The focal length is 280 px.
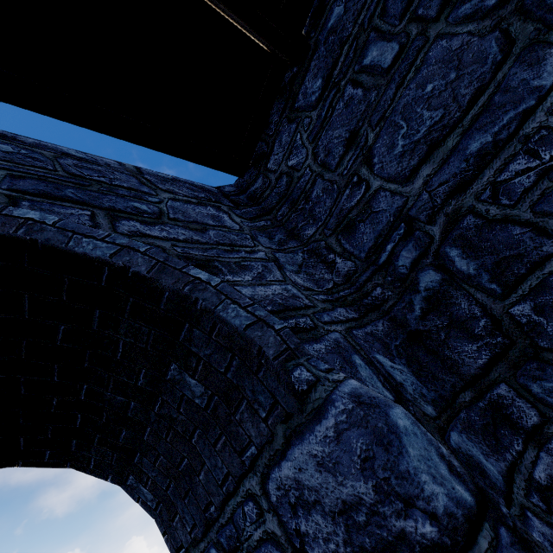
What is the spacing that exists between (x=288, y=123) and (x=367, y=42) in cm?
113

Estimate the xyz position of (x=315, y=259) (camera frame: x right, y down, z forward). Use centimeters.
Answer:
(42, -18, 298)

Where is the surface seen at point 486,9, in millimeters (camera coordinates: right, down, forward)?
(1582, -2013, 2088)

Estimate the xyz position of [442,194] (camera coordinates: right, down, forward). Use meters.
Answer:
(1.38, -0.68, 2.29)

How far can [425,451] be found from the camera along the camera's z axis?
1093 mm

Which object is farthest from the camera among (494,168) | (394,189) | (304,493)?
(394,189)

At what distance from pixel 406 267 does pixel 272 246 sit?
1336 mm

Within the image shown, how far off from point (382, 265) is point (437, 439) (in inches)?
58.6

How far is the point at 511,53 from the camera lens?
6.52 feet

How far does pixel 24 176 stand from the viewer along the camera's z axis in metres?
1.95

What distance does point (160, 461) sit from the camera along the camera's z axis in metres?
2.06

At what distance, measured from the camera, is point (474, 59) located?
214 cm

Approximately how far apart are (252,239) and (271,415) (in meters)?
1.88

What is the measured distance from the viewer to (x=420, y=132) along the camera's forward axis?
241cm

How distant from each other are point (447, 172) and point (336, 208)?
106cm

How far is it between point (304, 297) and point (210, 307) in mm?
1011

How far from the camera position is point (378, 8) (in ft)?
8.79

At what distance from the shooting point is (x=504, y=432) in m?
1.83

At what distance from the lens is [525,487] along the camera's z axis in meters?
1.57

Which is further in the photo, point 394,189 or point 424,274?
point 394,189

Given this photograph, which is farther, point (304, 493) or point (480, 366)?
point (480, 366)

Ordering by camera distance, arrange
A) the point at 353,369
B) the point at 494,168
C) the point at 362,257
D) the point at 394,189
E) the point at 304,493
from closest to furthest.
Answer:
the point at 304,493 → the point at 353,369 → the point at 494,168 → the point at 394,189 → the point at 362,257

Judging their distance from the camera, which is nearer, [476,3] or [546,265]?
[546,265]
